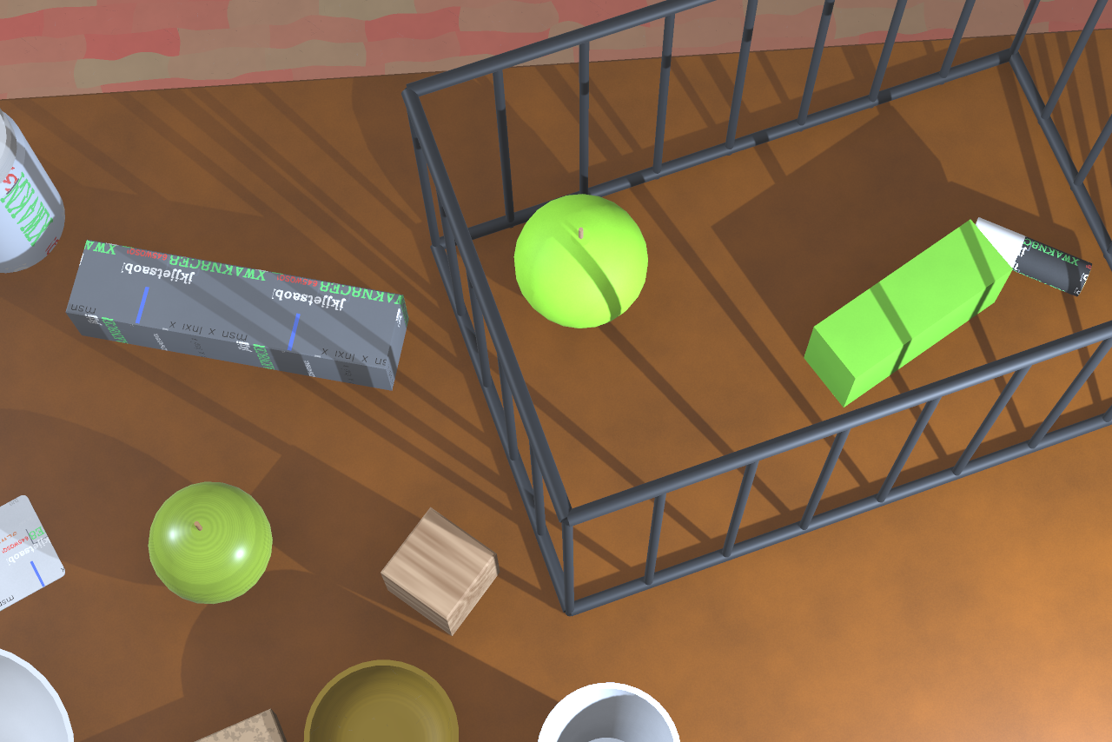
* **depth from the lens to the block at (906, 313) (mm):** 1065
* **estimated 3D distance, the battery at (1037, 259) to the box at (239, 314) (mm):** 455
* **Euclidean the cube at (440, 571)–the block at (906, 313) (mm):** 292
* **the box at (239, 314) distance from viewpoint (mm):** 1083
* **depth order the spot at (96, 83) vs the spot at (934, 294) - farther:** spot at (96, 83)
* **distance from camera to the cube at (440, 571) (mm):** 1027
